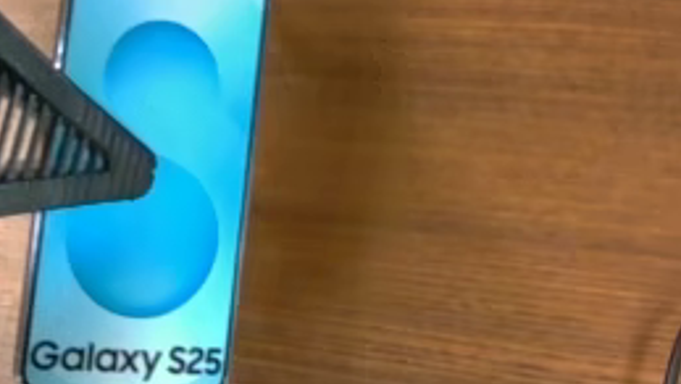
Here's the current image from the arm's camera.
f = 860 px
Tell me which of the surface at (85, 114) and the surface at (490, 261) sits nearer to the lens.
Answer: the surface at (85, 114)
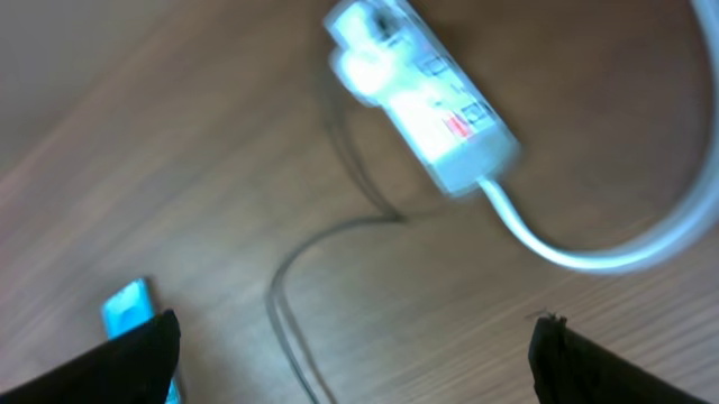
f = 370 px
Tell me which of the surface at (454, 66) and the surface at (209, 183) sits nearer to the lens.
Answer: the surface at (454, 66)
